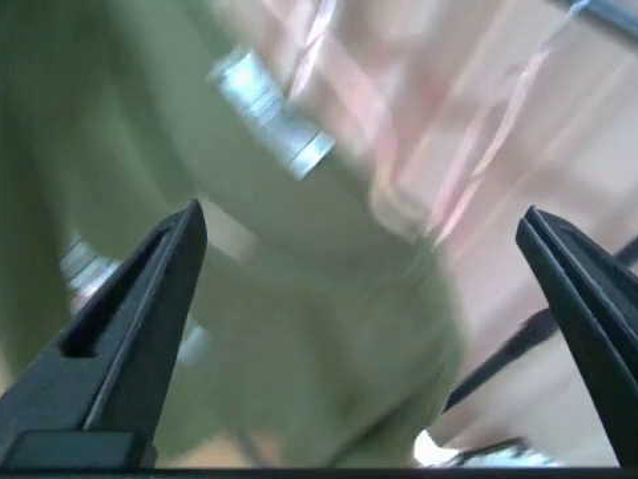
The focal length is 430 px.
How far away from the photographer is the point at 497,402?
38.73 inches

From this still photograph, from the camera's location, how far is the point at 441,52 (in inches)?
26.42

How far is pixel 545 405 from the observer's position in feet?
3.02

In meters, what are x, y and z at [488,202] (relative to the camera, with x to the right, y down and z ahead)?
(0.307, -0.065, 0.766)

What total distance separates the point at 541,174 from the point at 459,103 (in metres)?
0.18

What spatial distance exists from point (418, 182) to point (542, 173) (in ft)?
0.72

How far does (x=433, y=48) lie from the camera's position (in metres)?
0.68

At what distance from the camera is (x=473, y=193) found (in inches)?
30.31

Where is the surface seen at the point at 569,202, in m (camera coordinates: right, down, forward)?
(0.415, -0.060, 0.694)

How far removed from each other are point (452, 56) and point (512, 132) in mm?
154

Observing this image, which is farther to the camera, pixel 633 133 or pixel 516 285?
pixel 516 285

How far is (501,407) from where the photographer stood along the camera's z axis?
0.98 m

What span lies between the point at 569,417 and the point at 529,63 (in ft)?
2.40

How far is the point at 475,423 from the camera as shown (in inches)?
40.60

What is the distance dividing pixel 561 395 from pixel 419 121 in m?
0.66

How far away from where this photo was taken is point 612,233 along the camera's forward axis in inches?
27.25

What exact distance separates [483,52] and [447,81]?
69 millimetres

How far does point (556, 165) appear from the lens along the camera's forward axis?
2.216 feet

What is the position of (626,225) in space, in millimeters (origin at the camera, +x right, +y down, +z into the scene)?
(499, -23, 673)

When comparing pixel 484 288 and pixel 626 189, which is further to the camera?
pixel 484 288

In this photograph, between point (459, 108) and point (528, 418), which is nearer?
point (459, 108)
